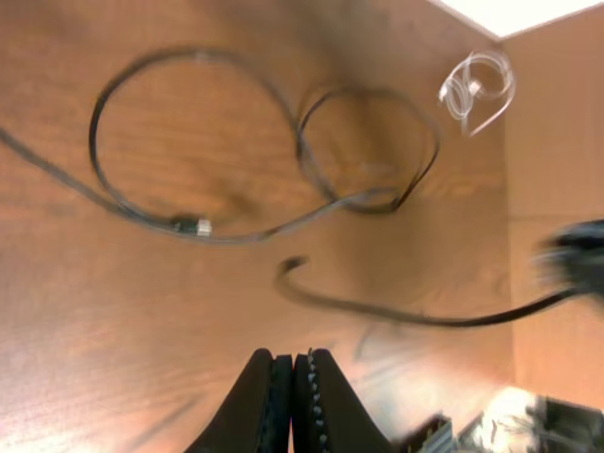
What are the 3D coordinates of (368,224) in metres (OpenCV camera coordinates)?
(0.093, -0.003, 0.583)

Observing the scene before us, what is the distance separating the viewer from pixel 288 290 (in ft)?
1.565

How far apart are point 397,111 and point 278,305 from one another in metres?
0.364

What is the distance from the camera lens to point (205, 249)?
1.314 ft

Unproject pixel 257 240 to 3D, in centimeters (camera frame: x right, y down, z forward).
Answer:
(-4.9, 1.6, 44.6)

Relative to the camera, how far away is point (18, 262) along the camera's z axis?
0.292 meters

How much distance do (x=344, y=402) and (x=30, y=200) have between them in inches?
12.37

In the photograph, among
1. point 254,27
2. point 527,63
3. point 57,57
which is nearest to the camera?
point 57,57

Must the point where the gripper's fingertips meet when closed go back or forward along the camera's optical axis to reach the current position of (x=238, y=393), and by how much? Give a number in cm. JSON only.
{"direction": "back", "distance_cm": 2.4}

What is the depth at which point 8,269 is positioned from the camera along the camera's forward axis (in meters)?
0.287

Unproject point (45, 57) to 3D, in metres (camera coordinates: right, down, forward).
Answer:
(-0.196, -0.130, 0.306)

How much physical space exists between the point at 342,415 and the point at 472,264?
2.712ft

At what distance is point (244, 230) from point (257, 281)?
57 millimetres

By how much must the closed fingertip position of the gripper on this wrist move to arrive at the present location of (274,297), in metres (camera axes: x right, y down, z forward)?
(-0.028, 0.047, 0.368)

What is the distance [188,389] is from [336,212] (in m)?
0.278

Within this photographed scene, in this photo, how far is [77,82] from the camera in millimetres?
321

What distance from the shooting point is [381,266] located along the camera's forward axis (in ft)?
1.991

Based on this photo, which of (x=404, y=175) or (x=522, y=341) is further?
(x=522, y=341)

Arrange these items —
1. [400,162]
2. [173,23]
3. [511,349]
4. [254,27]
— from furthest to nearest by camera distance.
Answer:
[511,349] > [400,162] > [254,27] > [173,23]

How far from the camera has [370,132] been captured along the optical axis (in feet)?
1.939

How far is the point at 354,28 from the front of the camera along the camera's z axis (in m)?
0.569

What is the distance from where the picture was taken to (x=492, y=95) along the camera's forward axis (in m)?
0.908

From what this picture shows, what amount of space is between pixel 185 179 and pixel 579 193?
83.7 cm

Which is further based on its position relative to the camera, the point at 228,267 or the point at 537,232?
the point at 537,232

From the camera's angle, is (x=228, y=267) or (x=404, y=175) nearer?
(x=228, y=267)

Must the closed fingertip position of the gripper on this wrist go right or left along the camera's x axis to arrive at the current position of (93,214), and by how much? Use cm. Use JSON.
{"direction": "left", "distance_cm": 16.7}

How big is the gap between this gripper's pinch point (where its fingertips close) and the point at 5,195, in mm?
290
